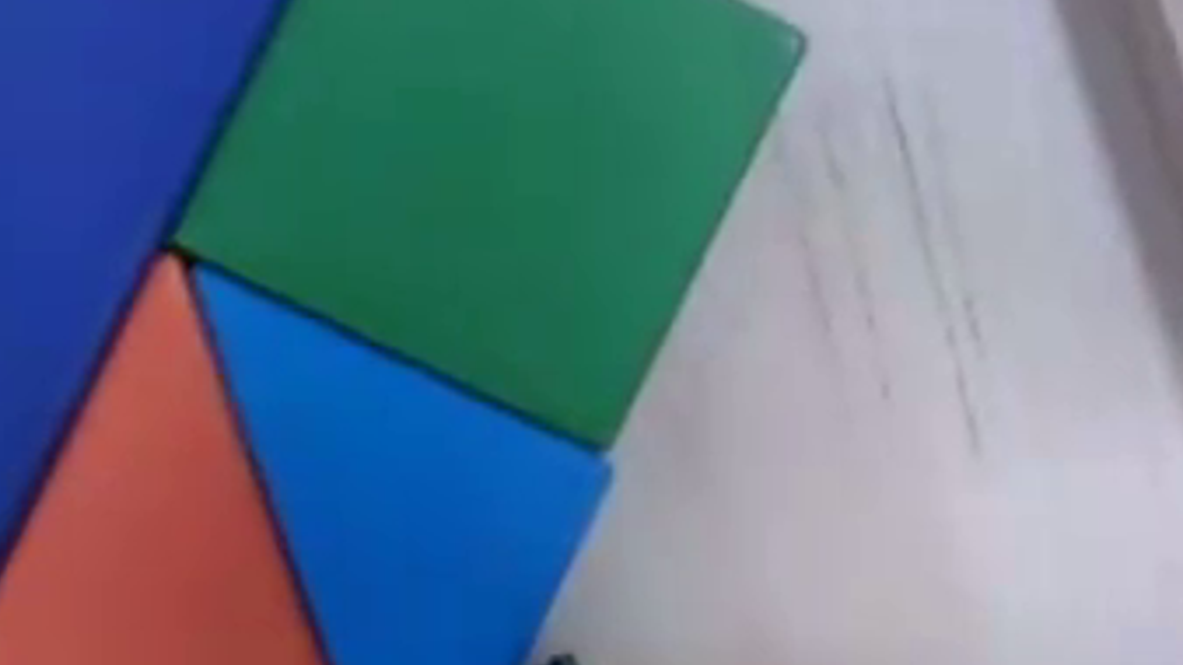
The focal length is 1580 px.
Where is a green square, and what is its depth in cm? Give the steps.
Position in the image: (498, 124)
Opposite edges: (279, 28), (705, 241)
Apparent size = √((705 - 279)² + (241 - 28)²) = 476 px
Physical size ≈ 3.4 cm
Depth = focal length · physical size / apparent size = 1580 · 3.4 / 476 = 11.3 cm
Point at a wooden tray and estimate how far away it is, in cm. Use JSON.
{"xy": [1027, 523], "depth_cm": 13.1}
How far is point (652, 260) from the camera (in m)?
0.12
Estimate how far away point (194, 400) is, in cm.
11.5
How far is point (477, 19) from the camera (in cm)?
11.6
